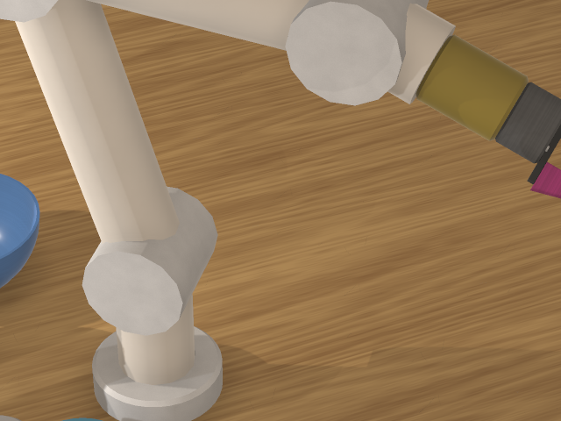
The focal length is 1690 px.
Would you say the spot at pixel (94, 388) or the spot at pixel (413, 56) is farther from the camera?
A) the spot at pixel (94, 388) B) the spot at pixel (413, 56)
A)
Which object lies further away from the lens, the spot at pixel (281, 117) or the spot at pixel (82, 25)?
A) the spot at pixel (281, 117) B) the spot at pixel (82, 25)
A)
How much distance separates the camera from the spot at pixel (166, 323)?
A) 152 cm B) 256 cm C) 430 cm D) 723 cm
A)
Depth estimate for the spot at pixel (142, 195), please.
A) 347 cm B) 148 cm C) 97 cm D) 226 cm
B)
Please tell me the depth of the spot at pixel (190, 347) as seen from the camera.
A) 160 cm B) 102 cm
A)
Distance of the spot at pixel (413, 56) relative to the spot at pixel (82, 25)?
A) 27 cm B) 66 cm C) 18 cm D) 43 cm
A)
